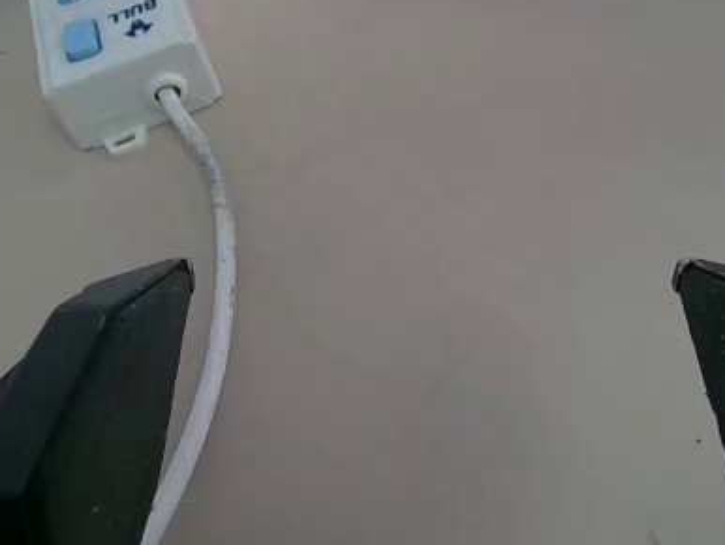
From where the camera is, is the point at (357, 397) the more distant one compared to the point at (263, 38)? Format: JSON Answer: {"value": false}
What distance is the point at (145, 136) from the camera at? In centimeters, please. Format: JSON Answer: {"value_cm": 26.8}
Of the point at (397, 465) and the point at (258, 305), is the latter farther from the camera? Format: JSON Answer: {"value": true}
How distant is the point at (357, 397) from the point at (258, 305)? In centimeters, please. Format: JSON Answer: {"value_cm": 4.4}
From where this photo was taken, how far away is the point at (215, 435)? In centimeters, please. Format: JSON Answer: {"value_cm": 20.9}
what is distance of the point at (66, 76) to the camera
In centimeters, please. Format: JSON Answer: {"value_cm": 24.4}
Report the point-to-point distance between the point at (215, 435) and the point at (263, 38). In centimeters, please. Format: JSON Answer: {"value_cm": 15.6}
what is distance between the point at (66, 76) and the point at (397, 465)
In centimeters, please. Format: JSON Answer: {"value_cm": 16.6}
